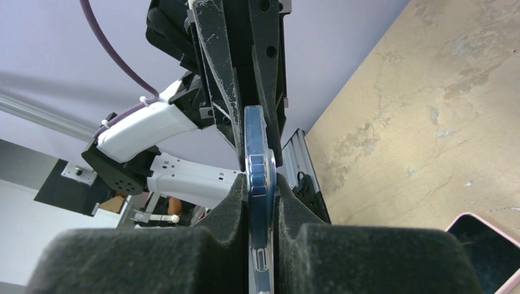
fingertip-to-pink phone case at pixel (x=493, y=228) lateral offset (millimeters; use signs: + is left): -237
axial distance tip to the pink phone case at pixel (x=493, y=228) (millimeters): 25
